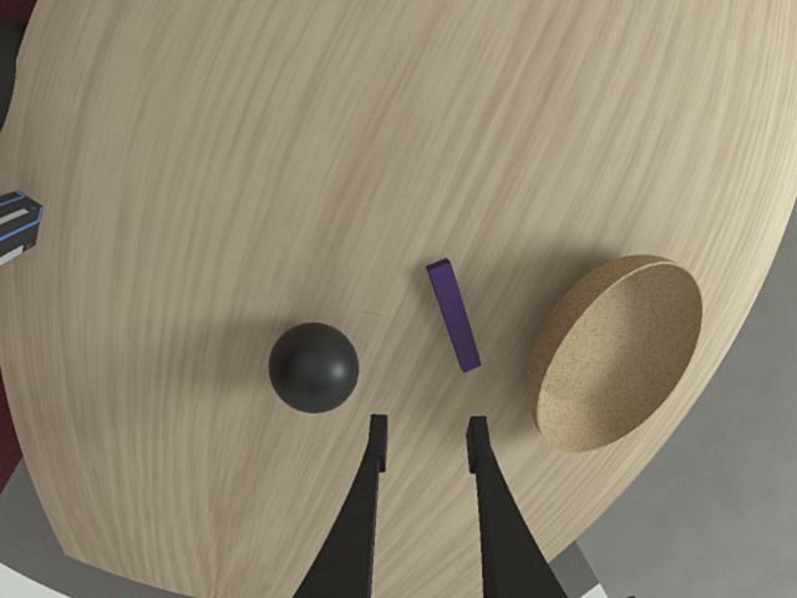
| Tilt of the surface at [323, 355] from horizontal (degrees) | 50 |
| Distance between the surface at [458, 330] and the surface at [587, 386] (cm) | 12.3 |
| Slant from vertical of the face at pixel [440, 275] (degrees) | 89 |
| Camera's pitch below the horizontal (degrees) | 63 |
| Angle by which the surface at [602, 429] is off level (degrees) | 76 |
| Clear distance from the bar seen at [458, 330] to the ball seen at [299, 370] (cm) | 4.8 |
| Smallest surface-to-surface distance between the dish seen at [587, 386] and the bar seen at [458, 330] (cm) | 2.7 |
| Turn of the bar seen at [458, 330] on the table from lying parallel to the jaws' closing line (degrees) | 69 |
